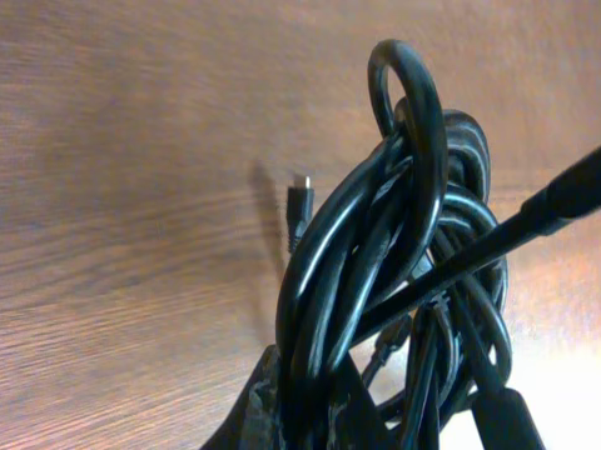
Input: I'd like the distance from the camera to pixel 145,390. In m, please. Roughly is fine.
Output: 0.20 m
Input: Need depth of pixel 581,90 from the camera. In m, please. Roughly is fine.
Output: 0.43 m
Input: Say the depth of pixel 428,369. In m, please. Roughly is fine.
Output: 0.13 m
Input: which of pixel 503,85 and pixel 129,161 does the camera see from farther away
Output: Pixel 503,85
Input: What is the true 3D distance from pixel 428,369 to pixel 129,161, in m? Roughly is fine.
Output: 0.17 m
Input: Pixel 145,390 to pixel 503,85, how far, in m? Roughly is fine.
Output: 0.37 m
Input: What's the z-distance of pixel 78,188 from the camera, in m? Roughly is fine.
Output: 0.19 m
